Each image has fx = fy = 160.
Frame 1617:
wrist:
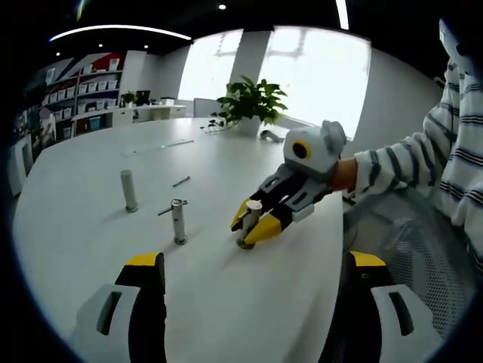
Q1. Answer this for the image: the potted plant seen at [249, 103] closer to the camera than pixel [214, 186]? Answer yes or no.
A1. No.

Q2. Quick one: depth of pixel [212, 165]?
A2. Estimated at 42.0 cm.

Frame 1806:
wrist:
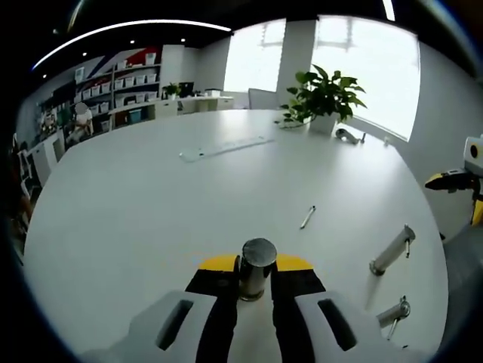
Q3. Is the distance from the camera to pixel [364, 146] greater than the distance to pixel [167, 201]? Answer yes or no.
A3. Yes.

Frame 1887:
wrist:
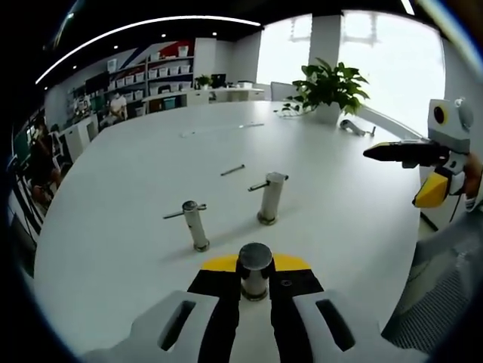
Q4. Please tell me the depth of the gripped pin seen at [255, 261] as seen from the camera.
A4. About 8.8 cm from the camera.

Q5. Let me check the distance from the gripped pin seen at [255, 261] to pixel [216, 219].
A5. 12.0 cm

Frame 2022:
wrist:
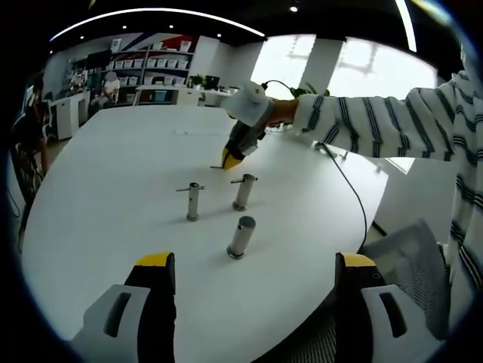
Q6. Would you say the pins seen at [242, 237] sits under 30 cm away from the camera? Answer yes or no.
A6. Yes.

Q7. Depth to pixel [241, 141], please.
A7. 32.6 cm, roughly.

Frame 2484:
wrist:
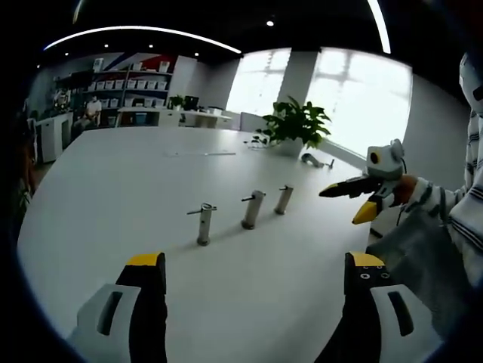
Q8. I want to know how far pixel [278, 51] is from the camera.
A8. About 271.1 cm.

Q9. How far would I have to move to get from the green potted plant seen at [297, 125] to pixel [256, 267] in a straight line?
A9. Roughly 84.9 cm.

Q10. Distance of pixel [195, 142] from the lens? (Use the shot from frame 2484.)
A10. I'd estimate 68.1 cm.

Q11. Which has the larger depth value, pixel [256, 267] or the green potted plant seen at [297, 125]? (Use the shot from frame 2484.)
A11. The green potted plant seen at [297, 125] is further away.

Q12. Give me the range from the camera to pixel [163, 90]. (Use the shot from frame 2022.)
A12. Approximately 361.4 cm.

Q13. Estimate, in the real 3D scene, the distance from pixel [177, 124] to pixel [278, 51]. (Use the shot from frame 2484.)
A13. Roughly 281.8 cm.

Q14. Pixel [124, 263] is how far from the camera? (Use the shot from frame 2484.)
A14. Somewhere near 13.0 cm.

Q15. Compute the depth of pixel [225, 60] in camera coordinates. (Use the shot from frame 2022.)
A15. It's roughly 438.6 cm from the lens.

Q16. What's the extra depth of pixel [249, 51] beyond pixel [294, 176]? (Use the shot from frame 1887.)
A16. About 323.2 cm further away.

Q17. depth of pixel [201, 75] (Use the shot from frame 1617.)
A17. Depth: 304.9 cm.

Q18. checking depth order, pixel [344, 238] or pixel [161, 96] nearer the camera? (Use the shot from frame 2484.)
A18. Pixel [344, 238] is closer.

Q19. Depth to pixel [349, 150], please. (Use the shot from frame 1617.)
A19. It's roughly 205.3 cm from the lens.

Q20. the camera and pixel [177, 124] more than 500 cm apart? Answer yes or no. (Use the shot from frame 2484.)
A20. No.

